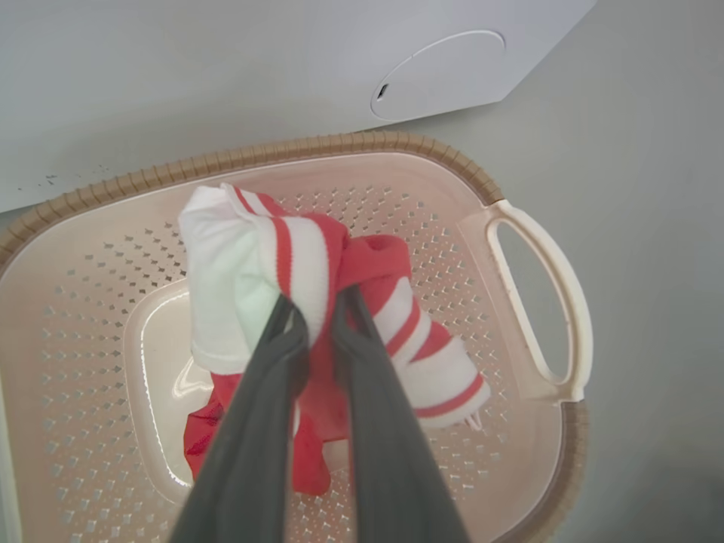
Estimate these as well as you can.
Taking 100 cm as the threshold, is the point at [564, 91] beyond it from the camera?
no
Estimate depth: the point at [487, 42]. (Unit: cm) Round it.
28 cm
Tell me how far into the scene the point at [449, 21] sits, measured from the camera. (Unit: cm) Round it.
25 cm
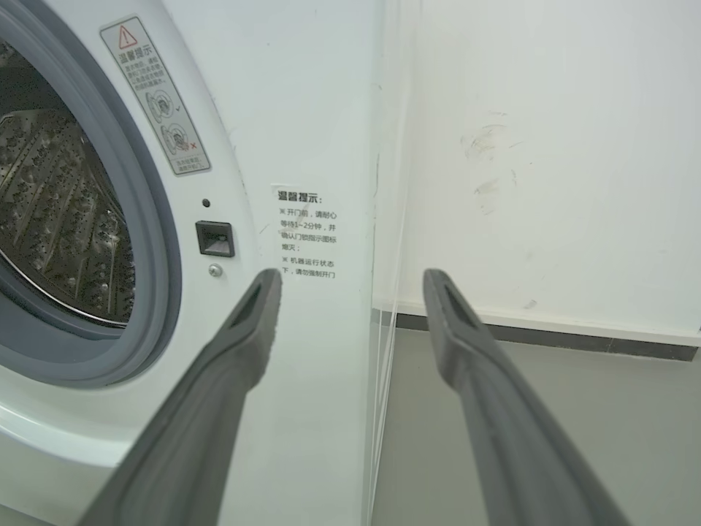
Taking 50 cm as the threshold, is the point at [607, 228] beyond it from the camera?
yes
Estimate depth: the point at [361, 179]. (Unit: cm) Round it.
17 cm
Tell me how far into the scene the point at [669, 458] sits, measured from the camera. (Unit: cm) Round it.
60 cm
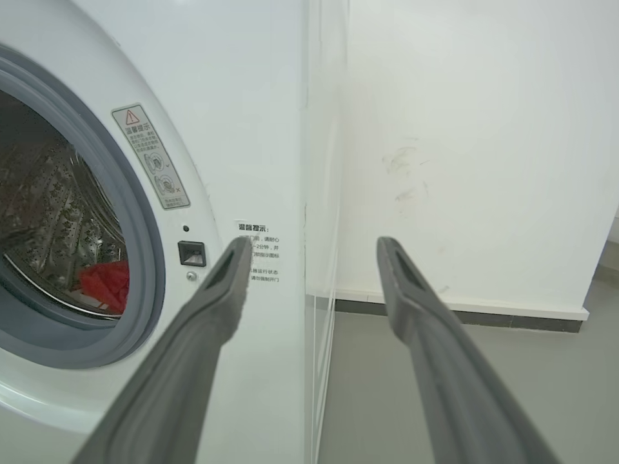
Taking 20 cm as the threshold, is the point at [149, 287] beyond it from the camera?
yes
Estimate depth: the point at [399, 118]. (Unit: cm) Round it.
75 cm
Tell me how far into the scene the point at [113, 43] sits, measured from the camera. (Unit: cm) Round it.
20 cm
